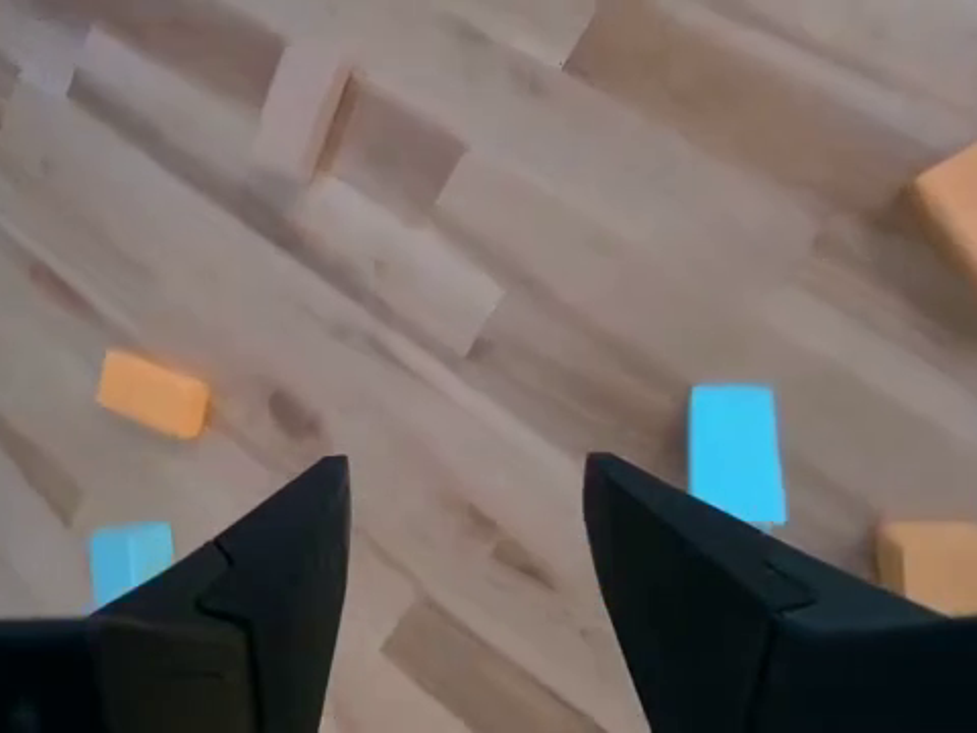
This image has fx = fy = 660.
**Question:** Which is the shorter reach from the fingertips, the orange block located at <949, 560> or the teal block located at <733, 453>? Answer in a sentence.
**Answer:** Closest is the teal block.

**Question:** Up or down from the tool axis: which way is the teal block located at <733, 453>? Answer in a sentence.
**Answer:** The gripper should go down.

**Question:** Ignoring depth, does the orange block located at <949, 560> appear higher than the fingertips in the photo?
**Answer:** No.

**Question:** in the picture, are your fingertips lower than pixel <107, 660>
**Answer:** No.

